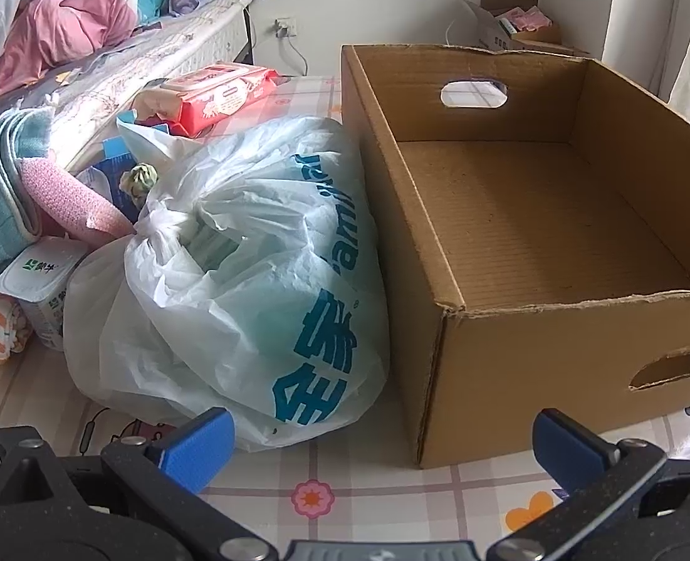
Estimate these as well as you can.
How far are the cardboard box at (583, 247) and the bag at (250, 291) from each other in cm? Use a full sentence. Going straight from the cardboard box at (583, 247) to the bag at (250, 291) covers 30.5 cm.
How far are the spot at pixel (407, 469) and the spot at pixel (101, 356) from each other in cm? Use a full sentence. Going straight from the spot at pixel (407, 469) to the spot at pixel (101, 356) covers 17.0 cm.
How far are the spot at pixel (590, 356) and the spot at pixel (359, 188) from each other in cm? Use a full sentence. Going straight from the spot at pixel (590, 356) to the spot at pixel (359, 188) covers 15.7 cm.
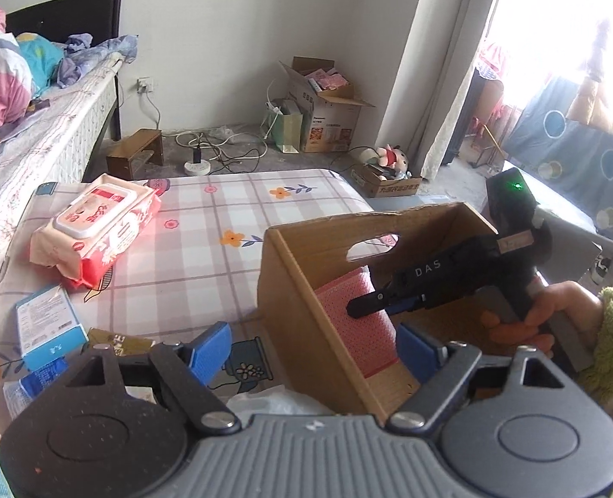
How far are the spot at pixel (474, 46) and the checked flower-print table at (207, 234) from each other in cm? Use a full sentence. Going straight from the spot at pixel (474, 46) to the checked flower-print table at (207, 234) covers 154.2 cm.
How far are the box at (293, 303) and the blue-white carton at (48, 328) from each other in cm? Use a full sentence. Going straight from the box at (293, 303) to the blue-white carton at (48, 328) covers 23.8 cm.
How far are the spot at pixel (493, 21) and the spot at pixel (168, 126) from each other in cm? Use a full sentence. Going straight from the spot at pixel (493, 21) to the spot at pixel (168, 126) covers 270.3 cm.
